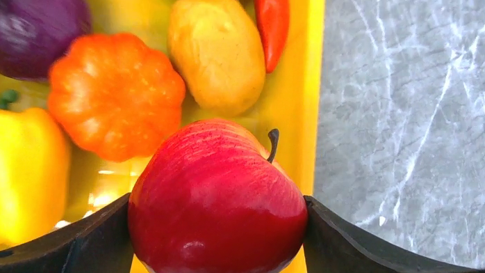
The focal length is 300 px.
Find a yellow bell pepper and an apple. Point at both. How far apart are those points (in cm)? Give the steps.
Yellow bell pepper: at (0, 149), depth ≈ 16.0 cm
Apple: at (219, 216), depth ≈ 10.2 cm
Gap across the image ≈ 12.2 cm
Depth gap = 16.0 - 10.2 = 5.8 cm
Distance = √(gap across the image² + depth gap²) = √(12.2² + 5.8²) = 13.5 cm
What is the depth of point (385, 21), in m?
0.28
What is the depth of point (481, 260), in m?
0.29
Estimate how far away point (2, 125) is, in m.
0.16
